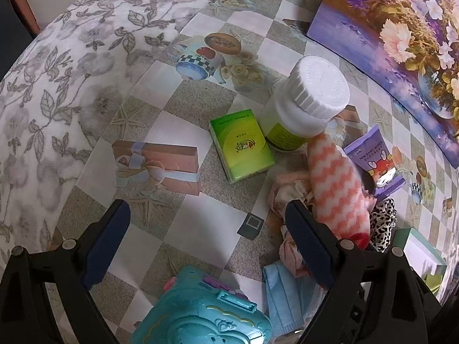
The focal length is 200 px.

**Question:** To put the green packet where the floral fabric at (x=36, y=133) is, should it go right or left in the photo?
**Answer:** left

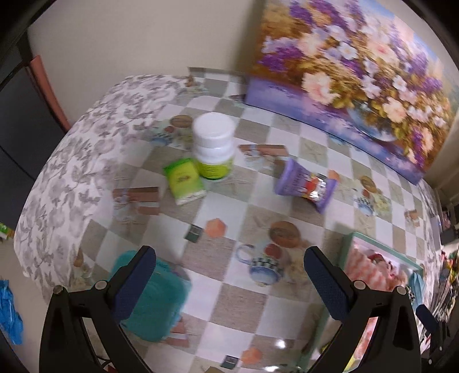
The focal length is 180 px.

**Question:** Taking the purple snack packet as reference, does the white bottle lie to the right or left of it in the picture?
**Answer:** left

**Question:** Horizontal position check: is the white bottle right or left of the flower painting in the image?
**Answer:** left

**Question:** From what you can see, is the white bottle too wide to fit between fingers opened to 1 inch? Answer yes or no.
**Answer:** yes

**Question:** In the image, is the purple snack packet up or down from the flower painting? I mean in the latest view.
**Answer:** down

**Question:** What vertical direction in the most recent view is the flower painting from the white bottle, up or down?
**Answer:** up

